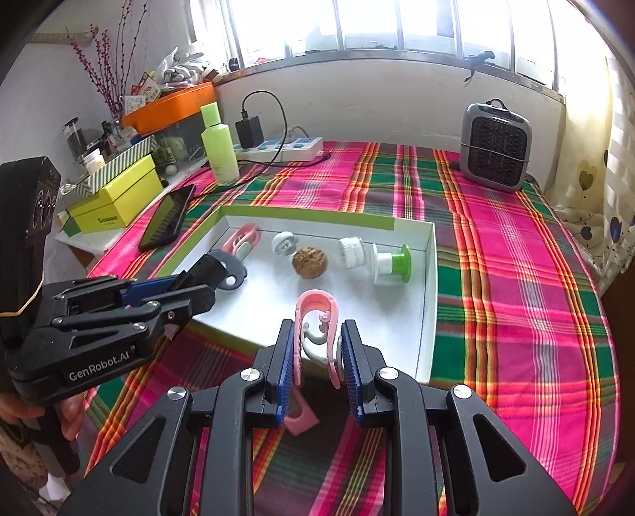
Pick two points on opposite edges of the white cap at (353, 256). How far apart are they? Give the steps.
Physical span ≈ 2.6 cm
Edges: (350, 237), (355, 267)
Span in the image = √((355 − 350)² + (267 − 237)²) = 30 px
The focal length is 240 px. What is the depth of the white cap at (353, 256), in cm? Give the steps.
Depth = focal length × physical span ÷ span in the image = 240 × 2.6 ÷ 30 = 20.8 cm
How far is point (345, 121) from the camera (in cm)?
52.9
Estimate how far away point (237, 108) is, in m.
0.573
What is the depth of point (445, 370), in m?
0.145
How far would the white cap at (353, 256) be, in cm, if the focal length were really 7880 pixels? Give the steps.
Depth = focal length × physical span ÷ span in the image = 7880 × 2.6 ÷ 30 = 682.9 cm
